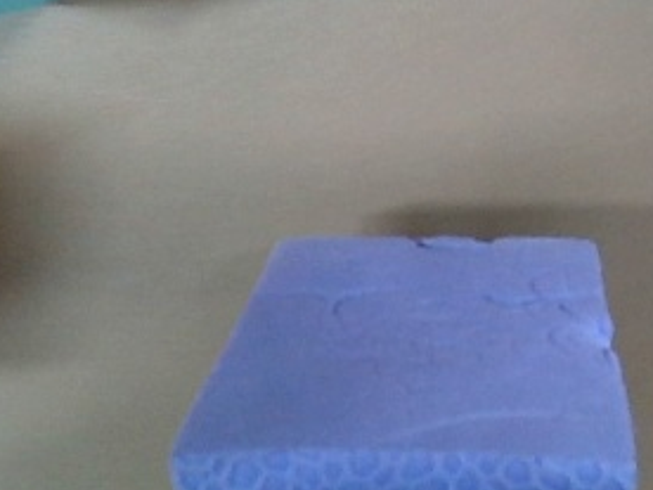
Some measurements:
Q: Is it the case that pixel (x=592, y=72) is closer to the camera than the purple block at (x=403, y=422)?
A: nope
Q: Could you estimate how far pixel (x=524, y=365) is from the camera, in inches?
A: 5.0 in
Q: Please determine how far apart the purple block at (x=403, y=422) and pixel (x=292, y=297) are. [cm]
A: 3.8 cm
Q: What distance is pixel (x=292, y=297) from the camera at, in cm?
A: 15.1 cm
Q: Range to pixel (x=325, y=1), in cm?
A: 17.6 cm
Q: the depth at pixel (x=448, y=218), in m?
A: 0.186 m
